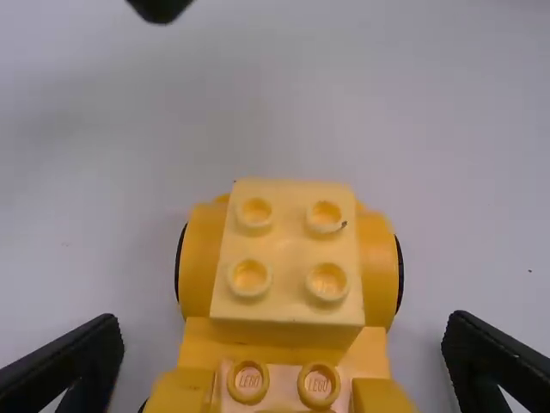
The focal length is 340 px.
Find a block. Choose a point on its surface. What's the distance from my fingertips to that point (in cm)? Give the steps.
Where the fingertips would meet: pixel (284, 331), depth ≈ 9.5 cm
Block: pixel (287, 290), depth ≈ 7.3 cm
Ahead = object depth - fingertip depth = 7.3 - 9.5 = -2.2 cm
Right of the fingertips ≈ 0.1 cm
Down from the fingertips ≈ -1.7 cm
Straight-line distance = √(ahead² + right² + down²) = √((-2.2)² + 0.1² + (-1.7)²) = 2.8 cm
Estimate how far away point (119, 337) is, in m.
0.094
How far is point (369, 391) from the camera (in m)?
0.070
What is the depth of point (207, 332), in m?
0.083
